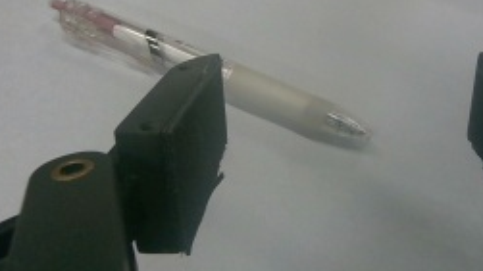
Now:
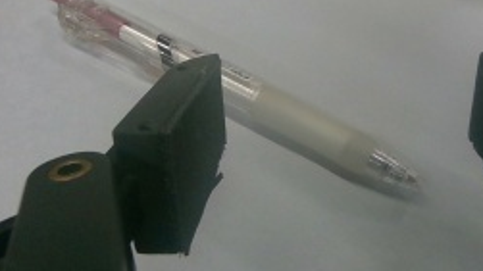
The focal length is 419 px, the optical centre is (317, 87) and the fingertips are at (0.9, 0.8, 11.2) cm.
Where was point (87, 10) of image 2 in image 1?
[84, 14]
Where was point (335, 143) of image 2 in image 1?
[296, 107]
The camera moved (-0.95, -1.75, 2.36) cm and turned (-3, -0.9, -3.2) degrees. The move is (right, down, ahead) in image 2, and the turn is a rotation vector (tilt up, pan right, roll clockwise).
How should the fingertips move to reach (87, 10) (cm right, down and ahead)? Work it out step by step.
Match in image 1: (84, 14)
Lens distortion: small
Without the rotation = (84, 14) rotated by (3, 0.9, 3.2) degrees = (95, -21)
Parallax in y = -21 - 10 = -31 px
Pixels from centre = -21 - 87 = -108 px
Depth = (focal length * move down - pixels from centre * move ahead) / parallax = (419 * (-1.75) - (-108) * 2.36) / (-31) = (-733.25 - (-254.88)) / (-31) = -478.37 / (-31) = 15.4 cm
Right of the camera = (x - centre x) * depth / focal length = (87 - 317) * 15.4 / 419 = -8.5 cm
Down from the camera = (y - centre y) * depth / focal length = (10 - 87) * 15.4 / 419 = -2.8 cm
From the fingertips = (right, down, depth) - fingertips = (-8.5, -2.8, 15.4) - (0.9, 0.8, 11.2) = (-9.4, -3.6, 4.2) cm
Would the fingertips close on that exact spot? no
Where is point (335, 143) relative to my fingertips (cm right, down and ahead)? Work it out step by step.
Match in image 1: (296, 107)
Lens distortion: small
Without the rotation = (296, 107) rotated by (3, 0.9, 3.2) degrees = (302, 84)
Parallax in y = 84 - 143 = -59 px
Pixels from centre = 84 - 87 = -3 px
Depth = (focal length * move down - pixels from centre * move ahead) / parallax = (419 * (-1.75) - (-3) * 2.36) / (-59) = (-733.25 - (-7.08)) / (-59) = -726.17 / (-59) = 12.3 cm
Right of the camera = (x - centre x) * depth / focal length = (335 - 317) * 12.3 / 419 = 0.5 cm
Down from the camera = (y - centre y) * depth / focal length = (143 - 87) * 12.3 / 419 = 1.6 cm
From the fingertips = (right, down, depth) - fingertips = (0.5, 1.6, 12.3) - (0.9, 0.8, 11.2) = (-0.4, 0.8, 1.1) cm
Would the fingertips close on that exact spot? maybe
